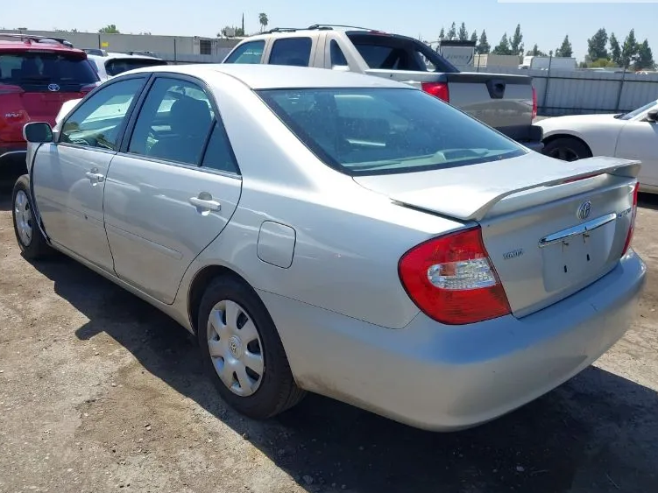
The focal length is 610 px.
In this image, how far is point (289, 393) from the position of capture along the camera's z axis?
8.94 feet

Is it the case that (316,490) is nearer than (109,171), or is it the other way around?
(316,490)

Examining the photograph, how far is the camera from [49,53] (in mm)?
7559

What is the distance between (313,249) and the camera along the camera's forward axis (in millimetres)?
2368

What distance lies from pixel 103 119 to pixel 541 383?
3.10 m

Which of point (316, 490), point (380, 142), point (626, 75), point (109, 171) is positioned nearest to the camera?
point (316, 490)

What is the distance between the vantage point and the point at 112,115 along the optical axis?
388 cm

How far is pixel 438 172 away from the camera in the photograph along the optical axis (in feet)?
8.84

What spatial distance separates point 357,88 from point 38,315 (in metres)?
2.59

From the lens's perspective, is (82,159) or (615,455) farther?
(82,159)

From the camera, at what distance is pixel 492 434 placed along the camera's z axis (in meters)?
2.89

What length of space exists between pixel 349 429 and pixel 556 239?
4.28ft

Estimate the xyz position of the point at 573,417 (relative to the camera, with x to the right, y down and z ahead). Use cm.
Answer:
(121, 85, 303)

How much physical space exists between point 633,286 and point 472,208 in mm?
1203

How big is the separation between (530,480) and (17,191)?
4433 millimetres

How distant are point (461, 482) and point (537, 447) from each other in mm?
466

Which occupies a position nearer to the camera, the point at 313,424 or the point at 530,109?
the point at 313,424

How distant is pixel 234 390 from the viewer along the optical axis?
2.95 m

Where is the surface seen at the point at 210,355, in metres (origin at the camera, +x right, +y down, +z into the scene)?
(-0.59, 0.54, 3.05)

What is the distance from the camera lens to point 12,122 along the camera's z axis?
274 inches

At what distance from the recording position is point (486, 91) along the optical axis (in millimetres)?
5987

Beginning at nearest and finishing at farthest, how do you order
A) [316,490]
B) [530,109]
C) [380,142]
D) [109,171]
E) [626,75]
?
1. [316,490]
2. [380,142]
3. [109,171]
4. [530,109]
5. [626,75]

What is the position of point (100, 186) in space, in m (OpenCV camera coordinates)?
(-1.38, -0.36, 3.68)
